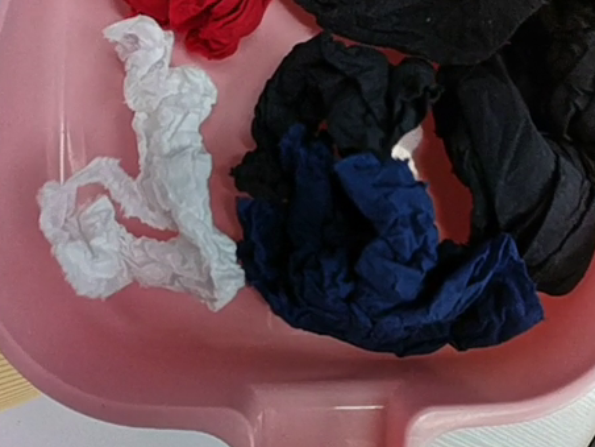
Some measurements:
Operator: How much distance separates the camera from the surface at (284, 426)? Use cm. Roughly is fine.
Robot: 7 centimetres, roughly.
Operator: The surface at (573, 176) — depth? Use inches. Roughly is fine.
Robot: 3 inches from the camera.
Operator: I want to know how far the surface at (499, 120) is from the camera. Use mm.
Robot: Roughly 90 millimetres.
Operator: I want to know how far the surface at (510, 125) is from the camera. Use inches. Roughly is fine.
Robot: The camera is 3 inches from the surface at (510, 125).
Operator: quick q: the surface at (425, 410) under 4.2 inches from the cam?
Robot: Yes.
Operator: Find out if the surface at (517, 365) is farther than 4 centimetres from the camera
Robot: Yes.
